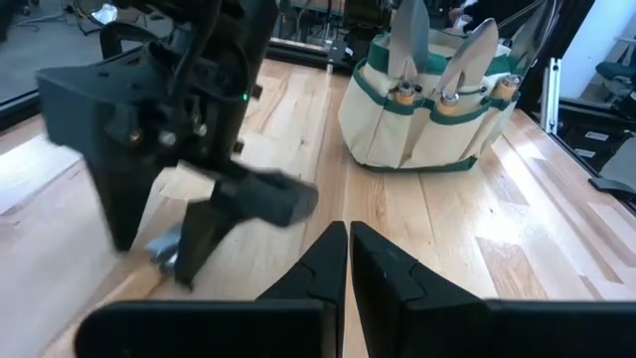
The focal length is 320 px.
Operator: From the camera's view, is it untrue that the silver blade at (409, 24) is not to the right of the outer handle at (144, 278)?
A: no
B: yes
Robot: B
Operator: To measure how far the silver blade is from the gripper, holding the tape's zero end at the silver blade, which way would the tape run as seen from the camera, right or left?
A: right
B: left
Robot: B
